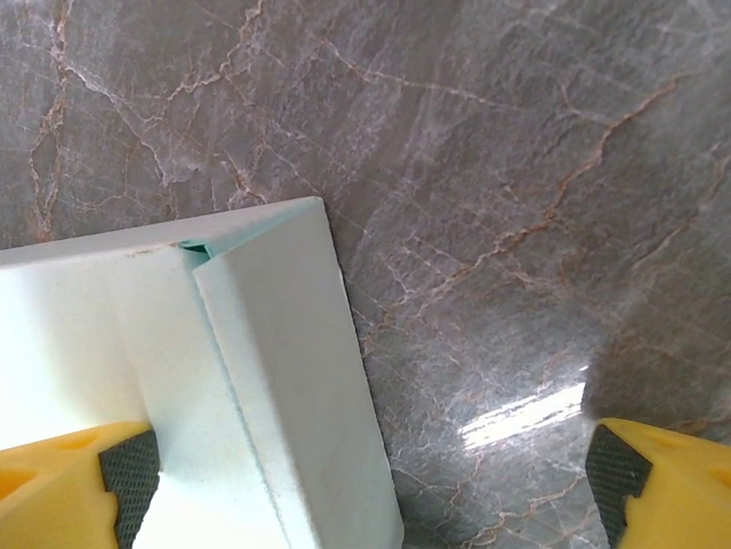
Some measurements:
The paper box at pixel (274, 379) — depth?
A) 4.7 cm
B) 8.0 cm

B

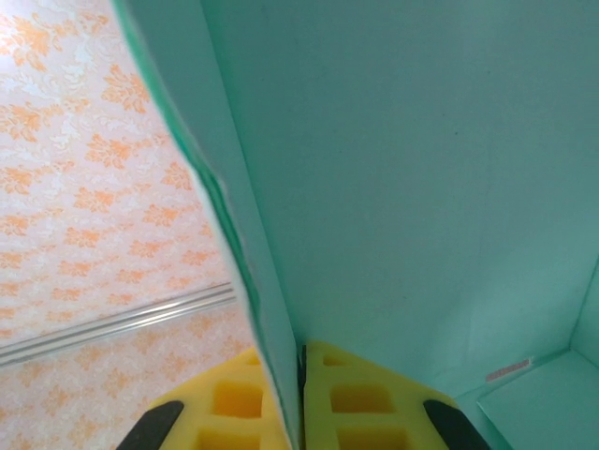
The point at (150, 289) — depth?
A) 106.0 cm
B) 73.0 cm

B

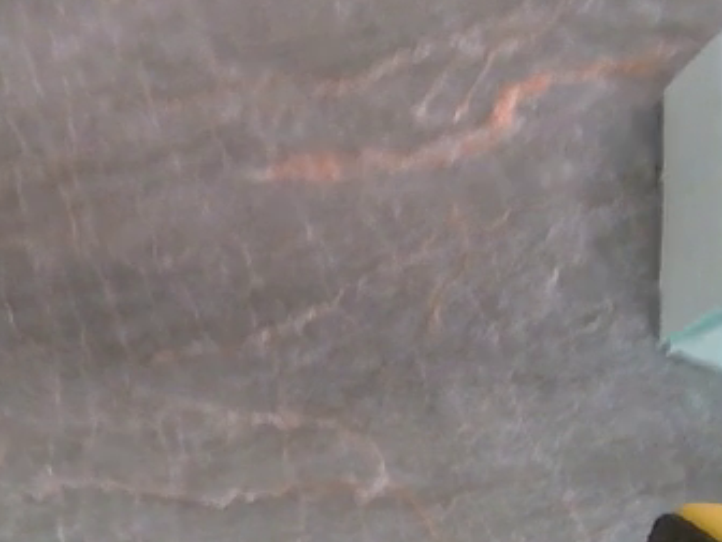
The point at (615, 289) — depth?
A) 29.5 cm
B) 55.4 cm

A

